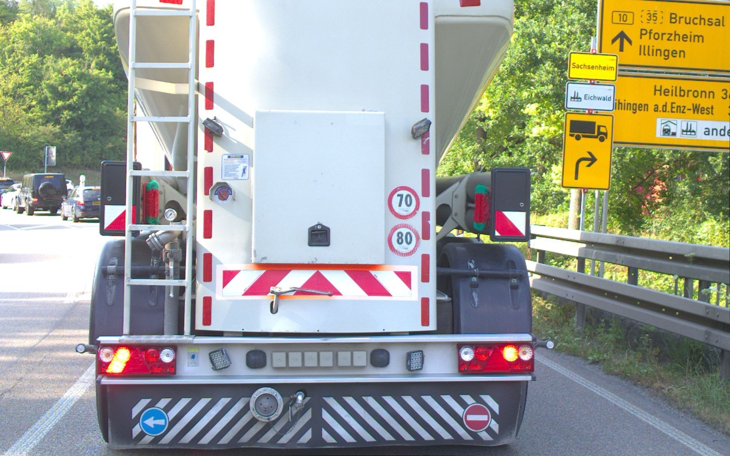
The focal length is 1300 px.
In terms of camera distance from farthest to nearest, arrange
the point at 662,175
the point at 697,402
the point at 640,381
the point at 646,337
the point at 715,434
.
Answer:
the point at 662,175, the point at 646,337, the point at 640,381, the point at 697,402, the point at 715,434

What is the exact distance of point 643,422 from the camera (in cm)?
907

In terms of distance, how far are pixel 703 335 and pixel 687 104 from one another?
26.6 ft

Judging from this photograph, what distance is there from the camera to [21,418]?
28.4ft

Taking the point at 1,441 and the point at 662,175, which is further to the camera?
the point at 662,175

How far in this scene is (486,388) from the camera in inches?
282

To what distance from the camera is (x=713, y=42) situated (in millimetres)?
17628

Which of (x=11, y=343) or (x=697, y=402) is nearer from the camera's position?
(x=697, y=402)

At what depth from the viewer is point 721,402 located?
9.35 meters

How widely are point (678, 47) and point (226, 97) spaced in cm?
1147

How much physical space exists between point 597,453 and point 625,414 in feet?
5.87

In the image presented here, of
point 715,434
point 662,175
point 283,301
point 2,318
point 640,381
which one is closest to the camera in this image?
point 283,301

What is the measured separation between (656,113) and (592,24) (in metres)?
5.85

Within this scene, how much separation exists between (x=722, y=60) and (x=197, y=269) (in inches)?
481

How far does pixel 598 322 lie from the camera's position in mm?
13861

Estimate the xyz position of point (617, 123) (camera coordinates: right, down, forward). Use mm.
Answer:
(2994, -1168, 15321)

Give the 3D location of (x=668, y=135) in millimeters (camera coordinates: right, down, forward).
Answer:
(4141, -1188, 17611)

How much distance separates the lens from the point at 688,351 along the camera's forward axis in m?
11.0

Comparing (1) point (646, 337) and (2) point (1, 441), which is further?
(1) point (646, 337)

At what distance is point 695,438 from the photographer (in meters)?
8.49

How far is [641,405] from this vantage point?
9850 millimetres

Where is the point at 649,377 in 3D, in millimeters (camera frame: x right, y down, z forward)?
(2362, 1258, 10733)

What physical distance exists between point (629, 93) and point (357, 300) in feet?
29.9
